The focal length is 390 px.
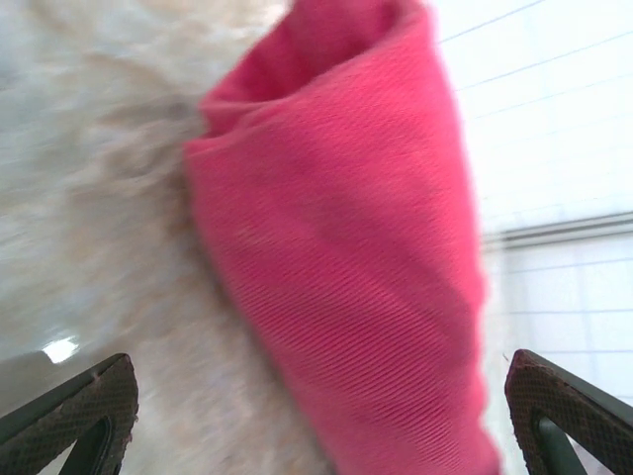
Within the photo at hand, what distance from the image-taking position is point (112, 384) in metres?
0.09

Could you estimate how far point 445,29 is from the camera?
16.00 inches

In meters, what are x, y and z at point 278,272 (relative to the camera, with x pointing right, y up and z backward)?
(-0.011, -0.009, -0.113)

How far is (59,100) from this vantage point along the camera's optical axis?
0.11 m

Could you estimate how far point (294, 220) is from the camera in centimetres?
10.6

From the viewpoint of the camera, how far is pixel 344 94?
90 mm

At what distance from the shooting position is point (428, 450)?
123mm

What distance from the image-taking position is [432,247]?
9.8 cm

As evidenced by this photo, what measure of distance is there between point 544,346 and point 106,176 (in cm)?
80.8

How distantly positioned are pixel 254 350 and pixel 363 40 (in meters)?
0.12

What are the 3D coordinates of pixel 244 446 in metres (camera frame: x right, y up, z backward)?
(-0.027, -0.078, -0.146)

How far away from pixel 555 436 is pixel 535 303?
2.556ft

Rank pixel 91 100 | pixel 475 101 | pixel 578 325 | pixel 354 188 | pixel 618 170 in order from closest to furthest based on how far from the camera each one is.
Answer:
pixel 354 188, pixel 91 100, pixel 475 101, pixel 618 170, pixel 578 325

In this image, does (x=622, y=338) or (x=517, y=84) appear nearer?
(x=517, y=84)

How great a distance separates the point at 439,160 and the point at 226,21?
0.14 metres

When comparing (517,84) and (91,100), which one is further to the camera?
(517,84)

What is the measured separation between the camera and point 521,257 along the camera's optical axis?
801 mm

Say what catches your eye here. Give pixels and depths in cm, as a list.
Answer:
- pants [346,278]: 10.6 cm
